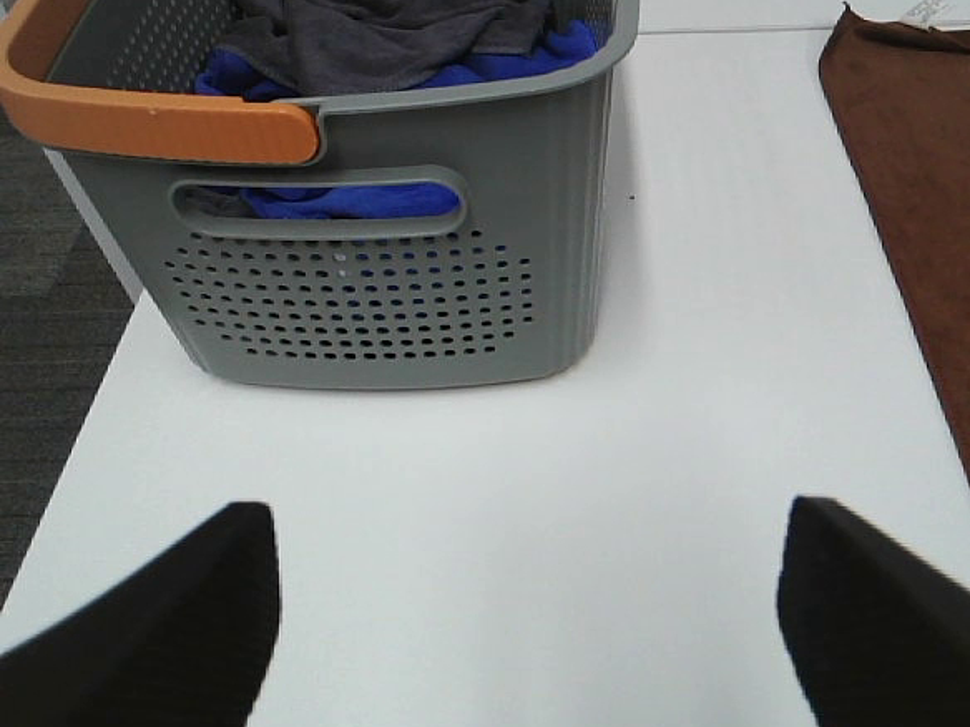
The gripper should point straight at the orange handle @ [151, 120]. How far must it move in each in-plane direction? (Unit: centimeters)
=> Left 13.5 cm and up 4.1 cm.
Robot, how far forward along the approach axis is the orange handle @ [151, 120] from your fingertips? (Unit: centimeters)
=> 21.3 cm.
